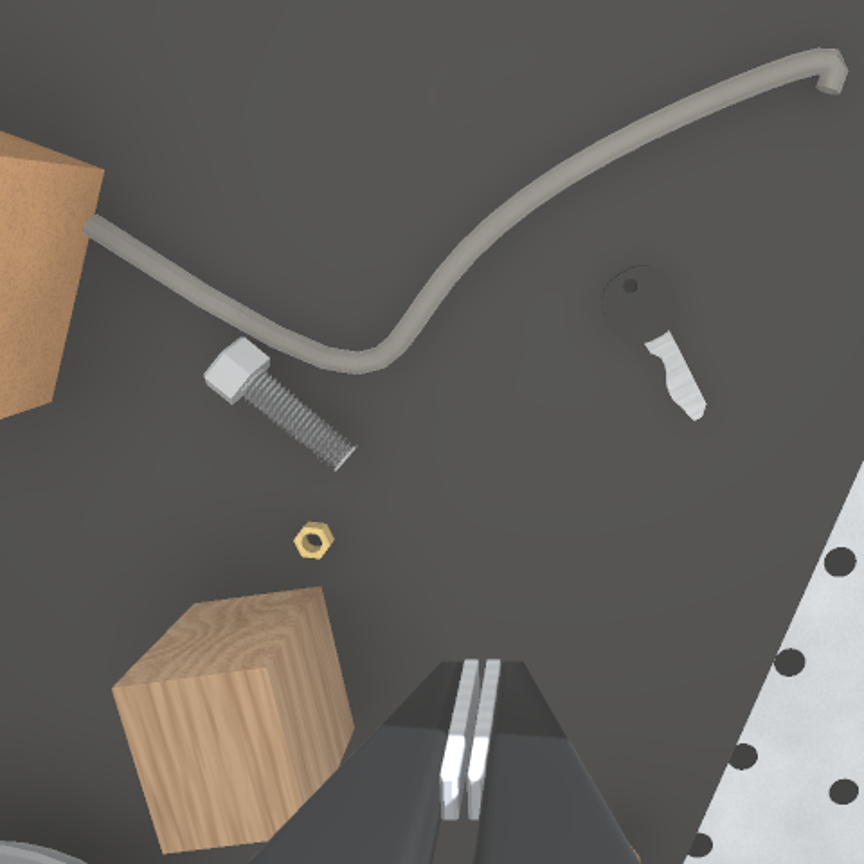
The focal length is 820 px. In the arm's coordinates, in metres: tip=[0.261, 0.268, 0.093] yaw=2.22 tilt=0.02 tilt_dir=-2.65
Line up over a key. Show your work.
Key: pixel (652, 328)
Spot straight below the gripper: (526, 427)
Error right in the image ≈ 0.037 m
Error up in the image ≈ 0.029 m
Image right, in the arm's axes = (cos(yaw), sin(yaw)) = (cos(2.22), sin(2.22)) = (-0.605, 0.797)
Image up, in the arm's axes = (-sin(yaw), cos(yaw)) = (-0.797, -0.605)
Move = error right × image right + error up × image up = 0.037 × (-0.605, 0.797) + 0.029 × (-0.797, -0.605) = (-0.045, 0.012) m
Target = tip + move = (0.261, 0.268) + (-0.045, 0.012) = (0.216, 0.280) m
Distance to move = √((-0.045)² + 0.012²) = 0.047 m
Lined up already (within 0.02 m)? 0.047 ≥ 0.02, so no
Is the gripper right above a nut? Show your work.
Nut: pixel (306, 546)
Spot straight below the gripper: (526, 427)
Error right in the image ≈ -0.068 m
Error up in the image ≈ -0.036 m
Image right, in the arm's axes = (cos(yaw), sin(yaw)) = (cos(2.22), sin(2.22)) = (-0.605, 0.797)
Image up, in the arm's axes = (-sin(yaw), cos(yaw)) = (-0.797, -0.605)
Move = error right × image right + error up × image up = -0.068 × (-0.605, 0.797) + (-0.036) × (-0.797, -0.605) = (0.070, -0.032) m
Target = tip + move = (0.261, 0.268) + (0.070, -0.032) = (0.331, 0.236) m
Distance to move = √(0.070² + (-0.032)²) = 0.077 m
Lined up (within 0.02 m)? 0.077 ≥ 0.02, so no
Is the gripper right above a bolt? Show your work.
Bolt: pixel (254, 382)
Spot straight below the gripper: (526, 427)
Error right in the image ≈ -0.075 m
Error up in the image ≈ 0.015 m
Image right, in the arm's axes = (cos(yaw), sin(yaw)) = (cos(2.22), sin(2.22)) = (-0.605, 0.797)
Image up, in the arm's axes = (-sin(yaw), cos(yaw)) = (-0.797, -0.605)
Move = error right × image right + error up × image up = -0.075 × (-0.605, 0.797) + 0.015 × (-0.797, -0.605) = (0.033, -0.069) m
Target = tip + move = (0.261, 0.268) + (0.033, -0.069) = (0.294, 0.199) m
Distance to move = √(0.033² + (-0.069)²) = 0.076 m
Lined up (within 0.02 m)? 0.076 ≥ 0.02, so no
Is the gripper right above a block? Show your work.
Block: pixel (236, 717)
Spot straight below the gripper: (526, 427)
Error right in the image ≈ -0.074 m
Error up in the image ≈ -0.064 m
Image right, in the arm's axes = (cos(yaw), sin(yaw)) = (cos(2.22), sin(2.22)) = (-0.605, 0.797)
Image up, in the arm's axes = (-sin(yaw), cos(yaw)) = (-0.797, -0.605)
Move = error right × image right + error up × image up = -0.074 × (-0.605, 0.797) + (-0.064) × (-0.797, -0.605) = (0.096, -0.020) m
Target = tip + move = (0.261, 0.268) + (0.096, -0.020) = (0.357, 0.248) m
Distance to move = √(0.096² + (-0.020)²) = 0.098 m
Lined up (within 0.02 m)? 0.098 ≥ 0.02, so no
